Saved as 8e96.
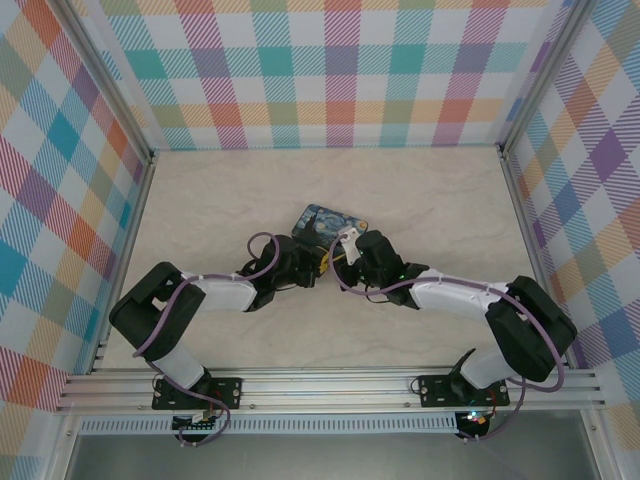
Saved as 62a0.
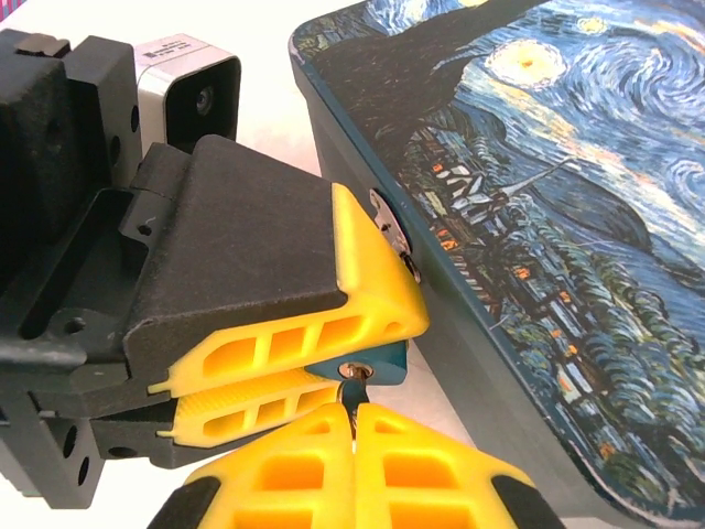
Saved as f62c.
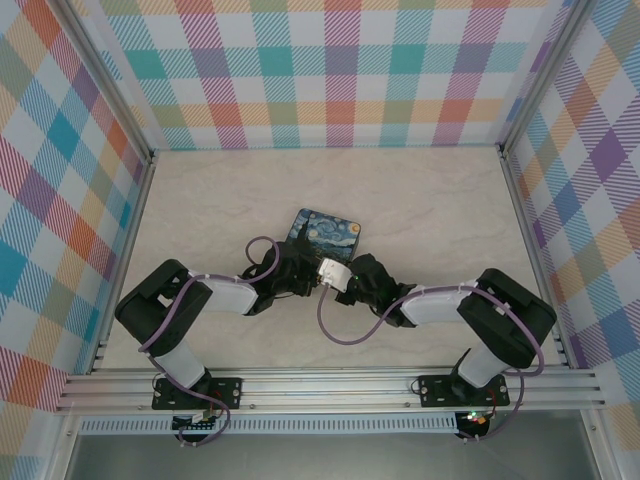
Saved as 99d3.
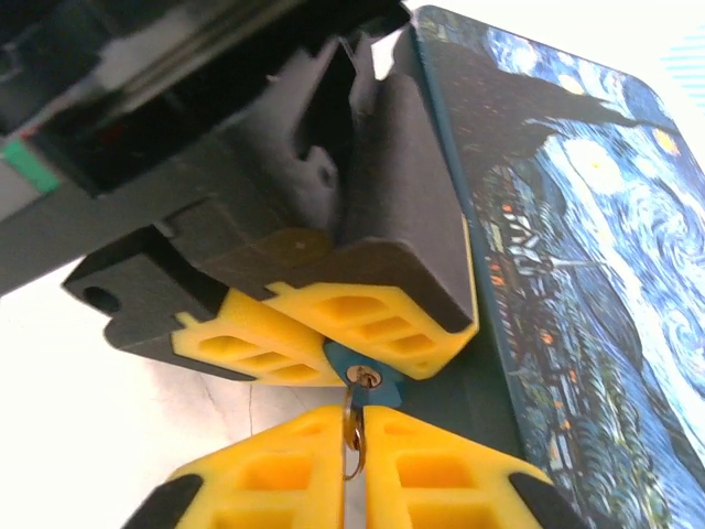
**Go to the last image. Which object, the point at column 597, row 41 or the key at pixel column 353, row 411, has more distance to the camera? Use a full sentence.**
As for the point at column 597, row 41 and the key at pixel column 353, row 411, the farther away is the point at column 597, row 41.

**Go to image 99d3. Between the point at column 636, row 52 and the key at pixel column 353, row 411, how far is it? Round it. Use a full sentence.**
The distance from the key at pixel column 353, row 411 to the point at column 636, row 52 is 20 inches.

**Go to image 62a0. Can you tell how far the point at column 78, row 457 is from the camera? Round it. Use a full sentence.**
Relative to the camera, the point at column 78, row 457 sits at a depth of 3 inches.

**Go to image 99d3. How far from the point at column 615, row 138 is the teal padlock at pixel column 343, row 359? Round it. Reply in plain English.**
Straight-line distance, the teal padlock at pixel column 343, row 359 to the point at column 615, row 138: 5 inches.

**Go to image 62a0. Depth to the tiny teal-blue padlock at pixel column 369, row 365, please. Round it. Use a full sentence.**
From where the picture was taken, the tiny teal-blue padlock at pixel column 369, row 365 is about 4 inches away.

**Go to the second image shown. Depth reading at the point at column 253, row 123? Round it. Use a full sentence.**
The distance from the camera to the point at column 253, row 123 is 11 inches.

